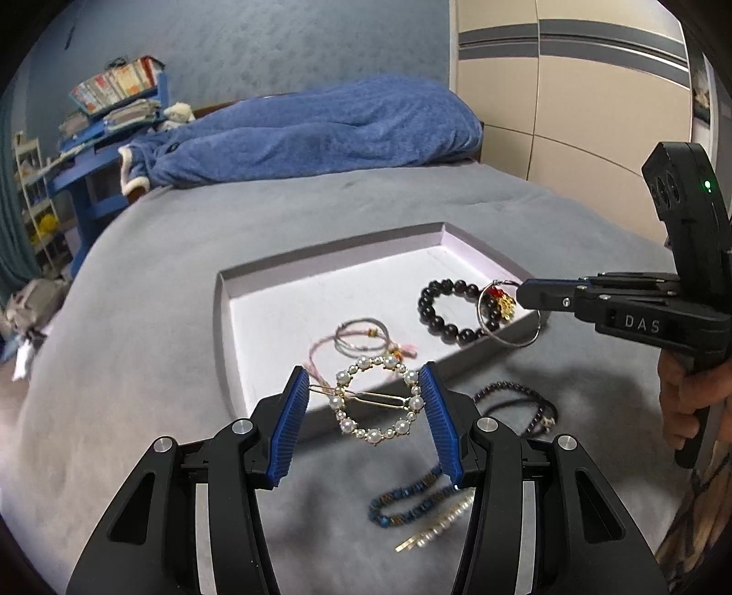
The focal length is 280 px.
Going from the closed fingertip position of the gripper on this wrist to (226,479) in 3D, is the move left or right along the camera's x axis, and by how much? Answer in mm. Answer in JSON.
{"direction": "left", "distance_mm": 33}

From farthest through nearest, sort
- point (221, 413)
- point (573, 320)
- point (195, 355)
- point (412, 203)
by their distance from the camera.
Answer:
point (412, 203)
point (573, 320)
point (195, 355)
point (221, 413)

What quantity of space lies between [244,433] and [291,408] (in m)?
0.021

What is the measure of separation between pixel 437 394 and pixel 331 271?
0.244 m

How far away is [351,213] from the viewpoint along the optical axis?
0.494 m

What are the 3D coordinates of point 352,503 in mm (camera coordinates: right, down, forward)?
(-8, 115, 132)

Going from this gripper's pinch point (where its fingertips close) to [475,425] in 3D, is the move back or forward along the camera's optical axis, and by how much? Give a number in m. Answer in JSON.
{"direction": "back", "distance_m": 0.055}

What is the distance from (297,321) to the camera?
0.840ft

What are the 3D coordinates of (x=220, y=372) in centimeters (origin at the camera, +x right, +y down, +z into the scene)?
(-9.6, 4.6, 16.3)

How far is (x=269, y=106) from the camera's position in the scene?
0.912m

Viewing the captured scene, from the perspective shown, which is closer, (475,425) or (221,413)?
(475,425)

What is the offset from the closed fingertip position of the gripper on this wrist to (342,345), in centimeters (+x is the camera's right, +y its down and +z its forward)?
(-1.9, 0.1, 10.1)

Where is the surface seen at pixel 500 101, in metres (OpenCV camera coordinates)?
(0.827, -1.238, 1.265)

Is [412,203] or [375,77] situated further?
[375,77]

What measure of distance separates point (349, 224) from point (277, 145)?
2.010 feet

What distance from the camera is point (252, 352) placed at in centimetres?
22.3

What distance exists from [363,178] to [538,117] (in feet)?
3.961

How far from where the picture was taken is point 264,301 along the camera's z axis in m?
0.279

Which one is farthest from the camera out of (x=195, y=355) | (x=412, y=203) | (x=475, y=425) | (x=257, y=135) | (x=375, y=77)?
(x=375, y=77)

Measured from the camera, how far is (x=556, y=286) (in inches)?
5.89

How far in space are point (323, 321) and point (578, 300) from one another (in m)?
0.205

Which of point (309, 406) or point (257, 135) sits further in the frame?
point (257, 135)

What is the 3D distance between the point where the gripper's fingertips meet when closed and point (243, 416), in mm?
94

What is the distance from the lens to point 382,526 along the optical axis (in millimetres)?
119

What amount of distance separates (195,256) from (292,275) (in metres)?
0.200

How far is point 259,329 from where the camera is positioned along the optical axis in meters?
0.246

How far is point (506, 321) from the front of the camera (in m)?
0.250
